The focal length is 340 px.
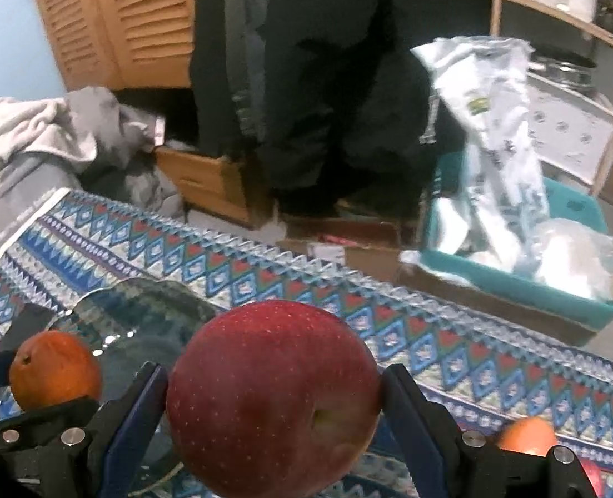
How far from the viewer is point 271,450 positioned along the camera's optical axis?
0.081 meters

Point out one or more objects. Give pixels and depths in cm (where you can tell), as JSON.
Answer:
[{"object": "glass plate", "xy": [144, 321]}, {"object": "teal basket", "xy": [566, 288], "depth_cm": 40.0}, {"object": "big red apple", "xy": [272, 404], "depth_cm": 8.3}]

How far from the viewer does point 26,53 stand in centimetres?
72.1

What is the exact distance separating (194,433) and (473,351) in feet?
0.995

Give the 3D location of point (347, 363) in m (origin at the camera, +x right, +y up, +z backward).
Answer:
(0.013, -0.034, -0.097)

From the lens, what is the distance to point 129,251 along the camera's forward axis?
0.432 m

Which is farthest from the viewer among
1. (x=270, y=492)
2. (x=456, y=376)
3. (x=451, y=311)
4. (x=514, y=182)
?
(x=514, y=182)

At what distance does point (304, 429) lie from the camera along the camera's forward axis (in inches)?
3.32

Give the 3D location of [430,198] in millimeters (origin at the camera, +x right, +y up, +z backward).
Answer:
(195, 81, -513)

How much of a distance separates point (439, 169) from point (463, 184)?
0.232 feet

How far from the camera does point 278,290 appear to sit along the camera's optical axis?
0.377m

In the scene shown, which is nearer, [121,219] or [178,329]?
[178,329]

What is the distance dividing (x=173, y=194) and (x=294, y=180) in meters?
0.538

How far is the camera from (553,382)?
273mm

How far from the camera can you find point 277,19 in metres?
0.407

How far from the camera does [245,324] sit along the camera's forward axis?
99 millimetres

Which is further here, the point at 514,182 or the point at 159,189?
the point at 159,189

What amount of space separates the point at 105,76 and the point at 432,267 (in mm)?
977
